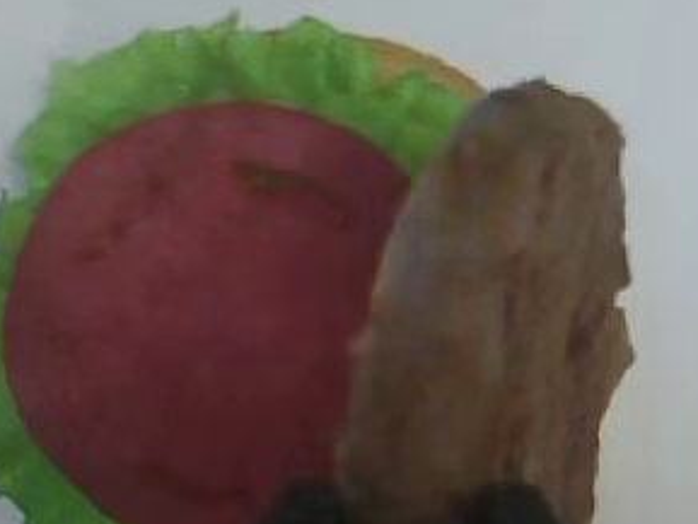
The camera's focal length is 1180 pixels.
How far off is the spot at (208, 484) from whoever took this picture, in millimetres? ~218 millimetres.
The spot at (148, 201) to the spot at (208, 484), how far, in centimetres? ~5.3 centimetres.
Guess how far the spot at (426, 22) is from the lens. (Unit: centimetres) ~23.4 centimetres.
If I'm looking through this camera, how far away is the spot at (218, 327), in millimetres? ~216 millimetres.
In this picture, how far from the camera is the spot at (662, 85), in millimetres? ~227 millimetres.
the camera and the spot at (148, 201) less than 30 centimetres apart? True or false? True.
